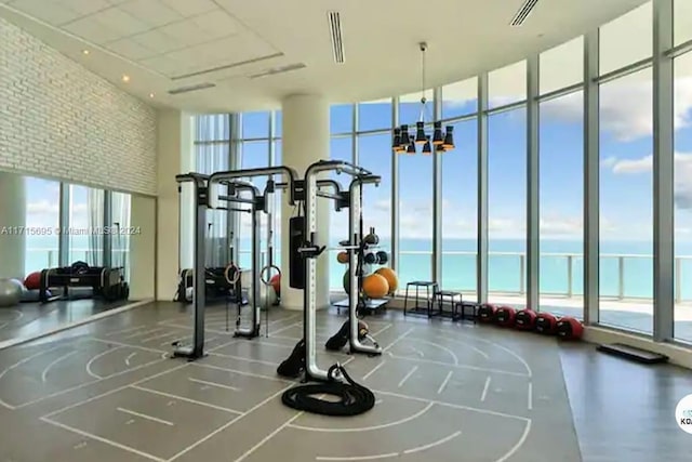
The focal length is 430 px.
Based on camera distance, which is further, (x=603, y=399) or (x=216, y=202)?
(x=216, y=202)

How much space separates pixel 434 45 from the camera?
243 inches

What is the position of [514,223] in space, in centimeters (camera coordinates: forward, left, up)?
(766, -299, 13)

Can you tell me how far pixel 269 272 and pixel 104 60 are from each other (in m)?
4.33

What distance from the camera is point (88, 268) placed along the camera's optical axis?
339 inches

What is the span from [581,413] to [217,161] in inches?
378

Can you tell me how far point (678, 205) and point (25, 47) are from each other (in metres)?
8.74

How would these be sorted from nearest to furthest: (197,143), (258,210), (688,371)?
1. (688,371)
2. (258,210)
3. (197,143)

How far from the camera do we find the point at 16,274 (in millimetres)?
8438

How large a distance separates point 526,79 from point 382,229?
3956mm

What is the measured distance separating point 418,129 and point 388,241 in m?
3.74

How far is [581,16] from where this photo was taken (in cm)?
533

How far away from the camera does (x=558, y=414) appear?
11.8ft

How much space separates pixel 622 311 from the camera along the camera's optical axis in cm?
640

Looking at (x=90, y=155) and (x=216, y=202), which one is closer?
(x=216, y=202)

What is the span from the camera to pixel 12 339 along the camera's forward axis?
233 inches

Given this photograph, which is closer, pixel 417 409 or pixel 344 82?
pixel 417 409

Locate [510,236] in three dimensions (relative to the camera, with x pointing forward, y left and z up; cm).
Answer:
(774, -297, -10)

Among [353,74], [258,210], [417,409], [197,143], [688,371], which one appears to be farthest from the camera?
[197,143]

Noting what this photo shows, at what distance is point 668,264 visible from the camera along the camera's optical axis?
17.0 ft

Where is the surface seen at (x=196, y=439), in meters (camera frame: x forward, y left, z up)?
(3.13, 1.09, -1.52)

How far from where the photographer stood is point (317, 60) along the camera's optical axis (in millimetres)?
6773

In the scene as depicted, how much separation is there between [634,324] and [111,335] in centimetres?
744
